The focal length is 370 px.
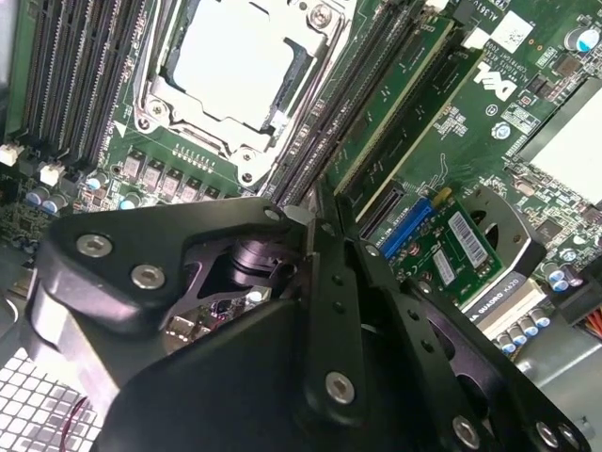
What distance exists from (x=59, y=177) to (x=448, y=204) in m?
0.19

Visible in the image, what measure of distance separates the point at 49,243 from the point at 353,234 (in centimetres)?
9.6

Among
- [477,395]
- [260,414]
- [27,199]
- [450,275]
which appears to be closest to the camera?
[260,414]

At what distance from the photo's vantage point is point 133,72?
16.8 cm

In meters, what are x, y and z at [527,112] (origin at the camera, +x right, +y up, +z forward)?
(0.104, 0.051, 0.169)

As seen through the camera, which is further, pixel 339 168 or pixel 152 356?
pixel 339 168

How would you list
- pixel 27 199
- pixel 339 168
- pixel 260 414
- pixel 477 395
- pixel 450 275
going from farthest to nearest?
pixel 27 199 → pixel 339 168 → pixel 450 275 → pixel 477 395 → pixel 260 414

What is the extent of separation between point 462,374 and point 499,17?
139 millimetres

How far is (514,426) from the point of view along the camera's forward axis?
0.08 meters

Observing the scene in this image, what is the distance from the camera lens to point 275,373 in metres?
0.07

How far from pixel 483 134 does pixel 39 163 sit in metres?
0.21

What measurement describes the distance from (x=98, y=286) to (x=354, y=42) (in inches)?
5.47

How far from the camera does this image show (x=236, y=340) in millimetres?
73

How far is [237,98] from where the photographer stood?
6.53 inches

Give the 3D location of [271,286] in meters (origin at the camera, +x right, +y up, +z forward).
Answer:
(-0.009, -0.020, 0.116)

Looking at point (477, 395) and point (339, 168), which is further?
point (339, 168)

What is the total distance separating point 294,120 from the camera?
0.17 m

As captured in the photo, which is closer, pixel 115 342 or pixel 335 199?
pixel 115 342

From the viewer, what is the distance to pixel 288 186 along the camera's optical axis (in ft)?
0.64

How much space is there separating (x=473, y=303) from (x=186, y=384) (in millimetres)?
115

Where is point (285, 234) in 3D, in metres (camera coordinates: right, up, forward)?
(-0.005, -0.004, 0.121)

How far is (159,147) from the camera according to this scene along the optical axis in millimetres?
187

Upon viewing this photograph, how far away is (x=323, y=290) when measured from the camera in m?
0.09
